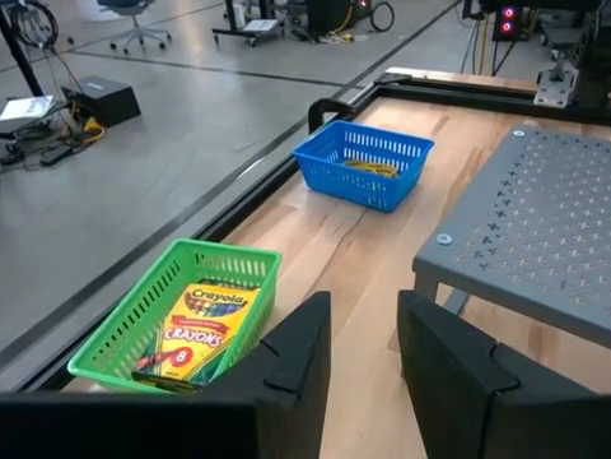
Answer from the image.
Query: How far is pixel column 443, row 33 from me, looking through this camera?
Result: Close to 425.4 centimeters.
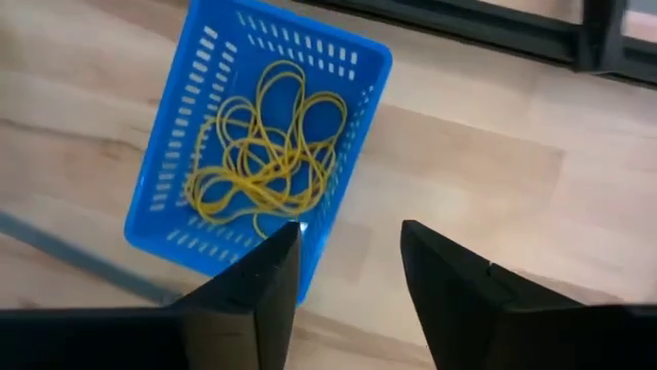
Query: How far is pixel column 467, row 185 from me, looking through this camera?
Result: Close to 23.7 centimeters.
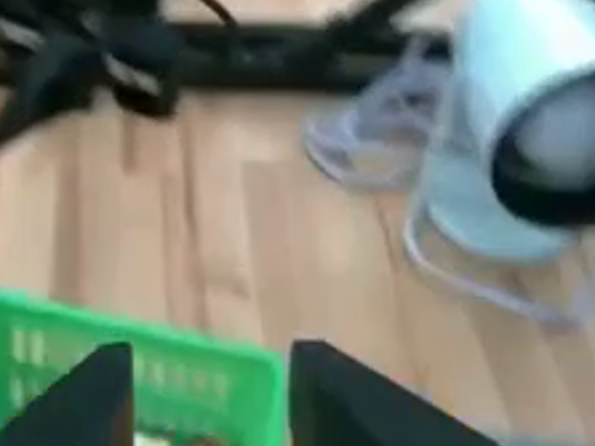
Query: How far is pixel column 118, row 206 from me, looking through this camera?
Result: Close to 58.1 centimeters.
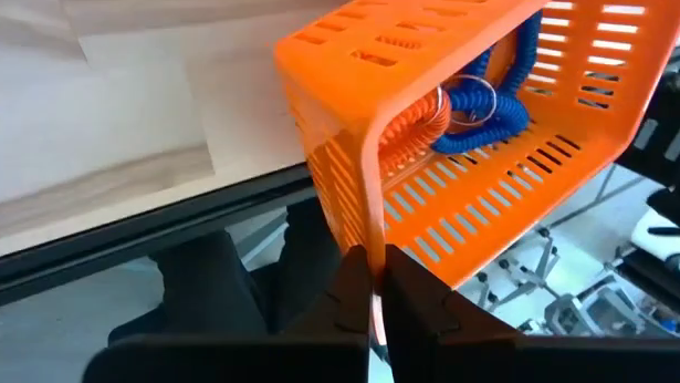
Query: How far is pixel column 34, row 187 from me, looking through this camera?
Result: Close to 11.8 centimeters.
